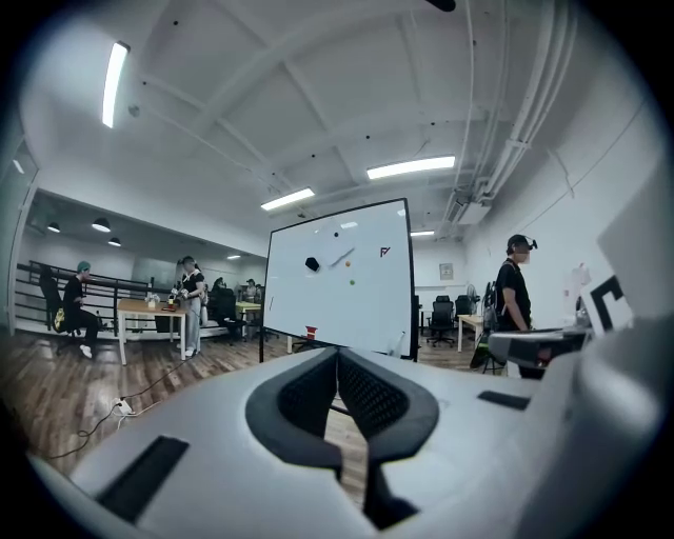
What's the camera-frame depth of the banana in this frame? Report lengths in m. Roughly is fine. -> Not in this picture
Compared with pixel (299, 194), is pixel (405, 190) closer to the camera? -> No
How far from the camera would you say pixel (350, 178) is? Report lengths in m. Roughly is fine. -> 3.4
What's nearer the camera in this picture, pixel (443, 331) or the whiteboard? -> whiteboard
